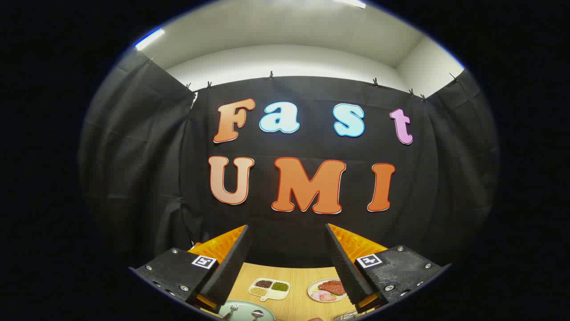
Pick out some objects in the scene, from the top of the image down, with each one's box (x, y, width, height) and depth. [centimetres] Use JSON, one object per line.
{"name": "orange letter", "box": [213, 99, 42, 44], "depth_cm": 80.0}
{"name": "light blue letter", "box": [260, 102, 40, 31], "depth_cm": 76.2}
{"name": "light blue letter", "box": [333, 103, 32, 34], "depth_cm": 71.1}
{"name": "pink letter", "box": [390, 109, 23, 36], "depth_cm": 67.9}
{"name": "orange letter", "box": [208, 156, 46, 49], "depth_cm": 77.8}
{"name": "orange letter", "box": [272, 157, 74, 57], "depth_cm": 68.8}
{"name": "orange letter", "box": [367, 163, 28, 49], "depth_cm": 66.5}

